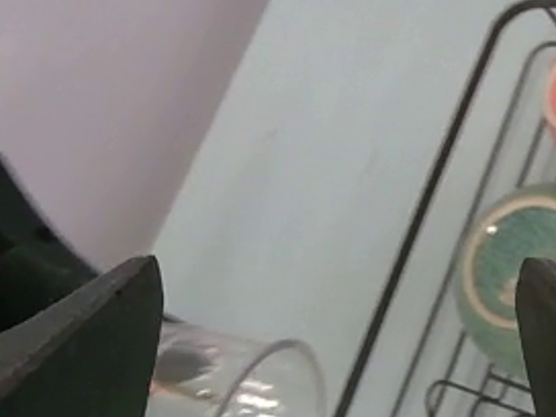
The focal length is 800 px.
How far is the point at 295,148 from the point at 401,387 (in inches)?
10.33

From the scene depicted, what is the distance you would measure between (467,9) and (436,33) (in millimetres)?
32

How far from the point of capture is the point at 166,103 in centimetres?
89.0

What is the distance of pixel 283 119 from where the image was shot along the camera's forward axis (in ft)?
2.49

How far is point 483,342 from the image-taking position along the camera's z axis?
1.329 ft

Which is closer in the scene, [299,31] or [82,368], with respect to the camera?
[82,368]

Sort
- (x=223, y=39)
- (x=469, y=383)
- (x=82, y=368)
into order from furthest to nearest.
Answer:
(x=223, y=39)
(x=469, y=383)
(x=82, y=368)

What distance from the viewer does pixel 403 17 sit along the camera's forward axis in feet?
2.29

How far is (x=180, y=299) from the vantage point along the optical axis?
0.77m

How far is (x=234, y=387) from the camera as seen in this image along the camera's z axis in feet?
0.64

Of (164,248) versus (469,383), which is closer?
(469,383)

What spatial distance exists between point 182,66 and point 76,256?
2.058ft

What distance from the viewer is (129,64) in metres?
0.86

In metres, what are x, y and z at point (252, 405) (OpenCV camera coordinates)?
(-0.006, 0.049, 0.203)

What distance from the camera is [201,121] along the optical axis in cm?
92.1

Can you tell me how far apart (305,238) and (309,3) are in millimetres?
266

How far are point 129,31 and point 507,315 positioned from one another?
58.0 cm

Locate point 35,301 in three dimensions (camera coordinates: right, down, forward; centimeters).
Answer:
(-8.3, 3.2, 28.4)

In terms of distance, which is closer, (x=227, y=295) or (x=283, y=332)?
(x=283, y=332)

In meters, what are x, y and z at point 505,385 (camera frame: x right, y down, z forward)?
(0.142, 0.110, 0.492)

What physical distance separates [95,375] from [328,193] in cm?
57.0

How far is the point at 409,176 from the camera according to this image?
618 mm

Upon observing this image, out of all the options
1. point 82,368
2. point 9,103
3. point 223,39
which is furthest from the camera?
point 223,39
